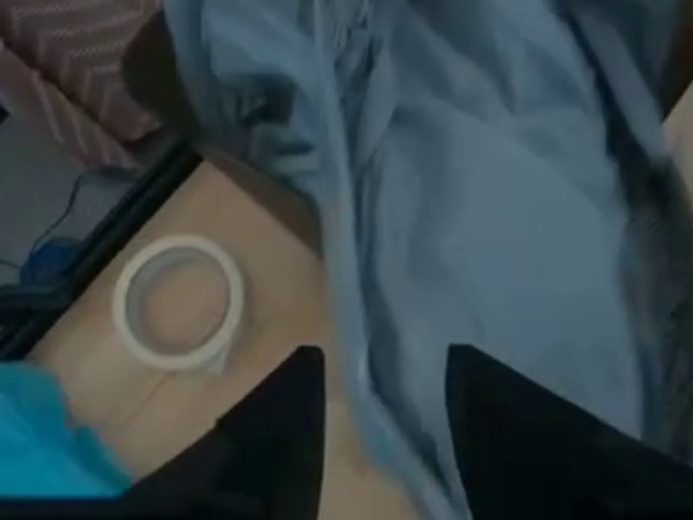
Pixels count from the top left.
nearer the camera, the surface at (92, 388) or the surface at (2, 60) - The surface at (92, 388)
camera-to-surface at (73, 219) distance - 52.4 inches
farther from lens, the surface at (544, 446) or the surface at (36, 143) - The surface at (36, 143)
